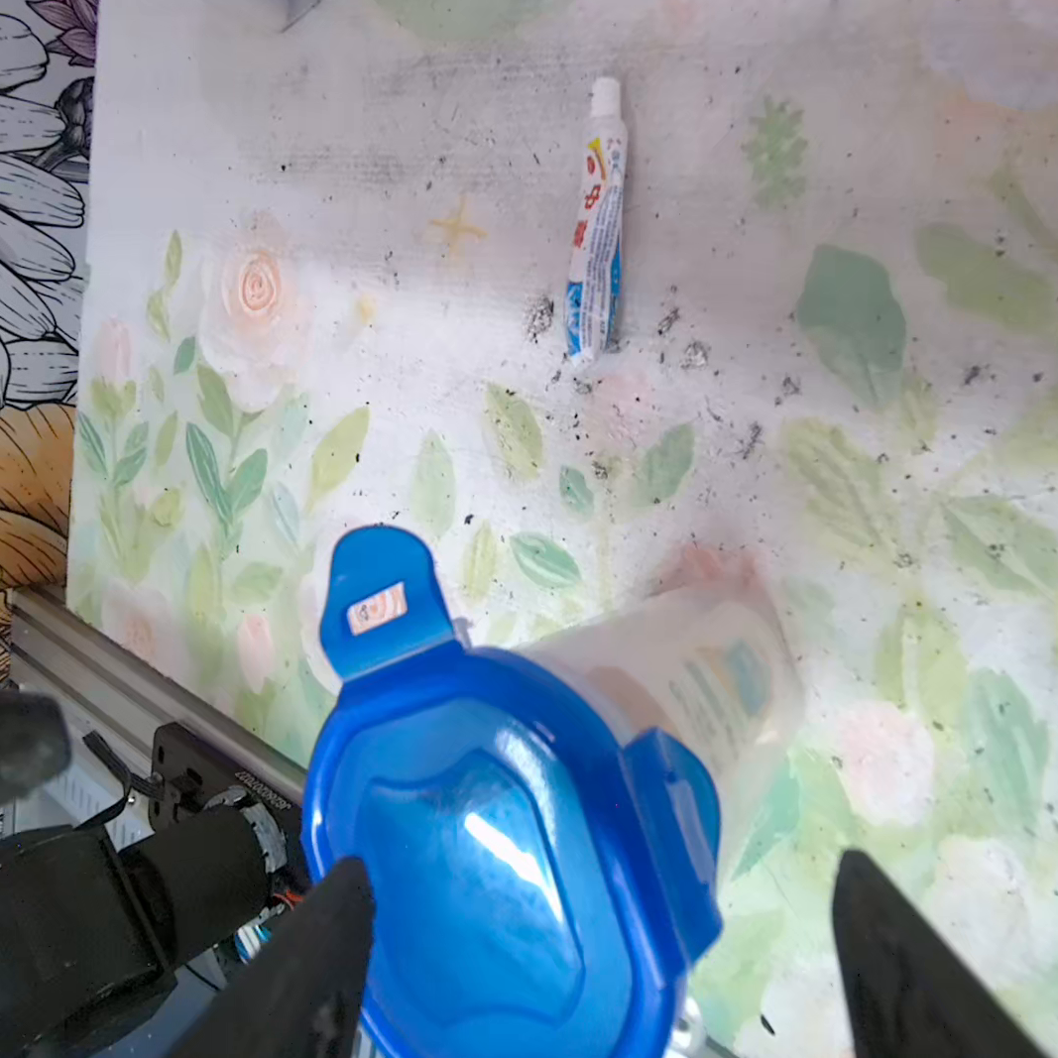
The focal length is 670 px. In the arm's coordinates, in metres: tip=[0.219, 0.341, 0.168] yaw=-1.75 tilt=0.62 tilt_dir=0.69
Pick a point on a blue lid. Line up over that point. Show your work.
Blue lid: pixel (532, 840)
Where the gripper would land: (821, 622)
Offset right in the picture ≈ -0.025 m
Offset up in the picture ≈ -0.011 m
Picture right, in the arm's axes = (cos(yaw), sin(yaw)) = (cos(-1.75), sin(-1.75)) = (-0.178, -0.984)
Picture up, in the arm's axes = (-sin(yaw), cos(yaw)) = (0.984, -0.178)
Move = offset right * picture right + offset up * picture up = -0.025 * (-0.178, -0.984) + (-0.011) * (0.984, -0.178) = (-0.006, 0.027) m
Target = tip + move = (0.219, 0.341) + (-0.006, 0.027) = (0.213, 0.368) m
Length of the move = sqrt((-0.006)^2 + 0.027^2) = 0.028 m
Lined up already (within 0.02 m)? 0.028 >= 0.02, so no
